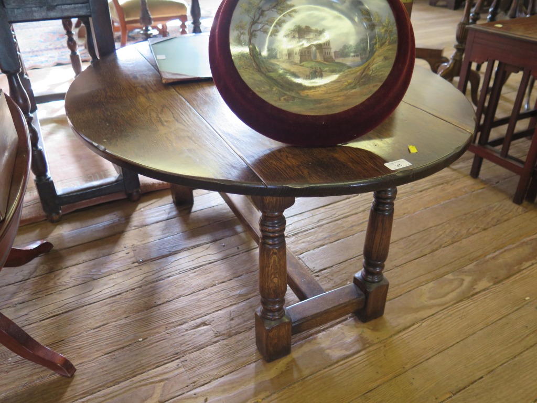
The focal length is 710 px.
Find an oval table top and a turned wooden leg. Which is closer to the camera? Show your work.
Oval table top: pixel (245, 155), depth ≈ 137.8 cm
Turned wooden leg: pixel (272, 280), depth ≈ 155.9 cm
Compare the depths: 137.8 < 155.9
Answer: oval table top
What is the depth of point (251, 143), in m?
1.414
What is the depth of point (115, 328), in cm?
178.1
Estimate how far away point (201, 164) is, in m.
1.344
